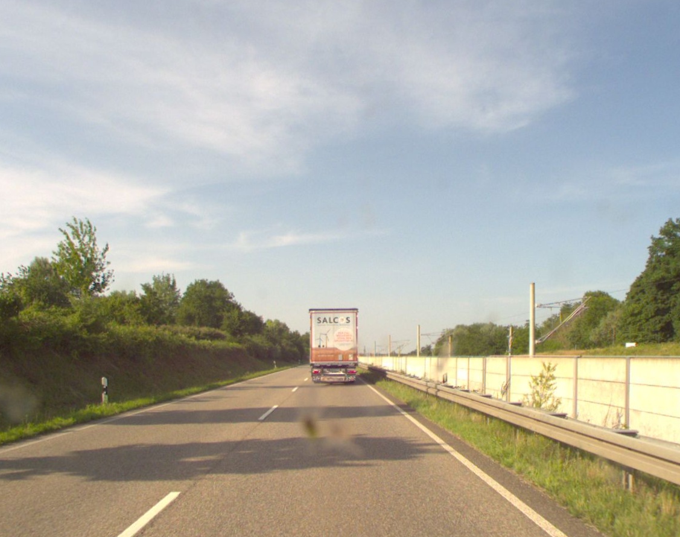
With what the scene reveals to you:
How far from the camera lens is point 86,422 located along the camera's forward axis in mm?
13212

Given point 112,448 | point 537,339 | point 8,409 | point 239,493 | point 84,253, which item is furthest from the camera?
point 537,339

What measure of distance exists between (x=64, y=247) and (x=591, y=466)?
83.5 feet

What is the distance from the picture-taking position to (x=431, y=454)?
878cm

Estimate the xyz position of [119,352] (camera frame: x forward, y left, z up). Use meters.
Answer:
(29.43, 11.37, -4.28)

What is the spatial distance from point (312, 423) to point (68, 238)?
19.0m

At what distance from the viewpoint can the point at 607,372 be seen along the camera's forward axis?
2522cm

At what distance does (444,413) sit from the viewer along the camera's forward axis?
14284 mm

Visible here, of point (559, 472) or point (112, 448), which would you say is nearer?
point (559, 472)

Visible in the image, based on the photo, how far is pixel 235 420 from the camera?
551 inches

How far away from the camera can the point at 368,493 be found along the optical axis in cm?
614

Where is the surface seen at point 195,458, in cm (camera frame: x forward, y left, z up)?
(860, 222, -287)

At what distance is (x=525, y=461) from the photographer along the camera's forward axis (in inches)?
297

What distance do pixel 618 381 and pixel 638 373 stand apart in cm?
165

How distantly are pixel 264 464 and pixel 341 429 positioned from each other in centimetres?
417

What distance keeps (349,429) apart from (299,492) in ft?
19.3

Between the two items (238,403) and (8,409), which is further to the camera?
(238,403)

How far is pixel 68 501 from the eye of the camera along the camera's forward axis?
5.89 metres

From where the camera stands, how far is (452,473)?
7330 mm

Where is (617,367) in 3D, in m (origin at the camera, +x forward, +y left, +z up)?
(24.39, -11.56, -4.15)

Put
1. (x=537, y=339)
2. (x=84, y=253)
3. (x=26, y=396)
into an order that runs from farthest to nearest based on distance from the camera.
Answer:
(x=537, y=339) > (x=84, y=253) > (x=26, y=396)

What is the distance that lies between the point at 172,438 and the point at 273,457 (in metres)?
3.07

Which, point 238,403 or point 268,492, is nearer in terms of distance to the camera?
point 268,492
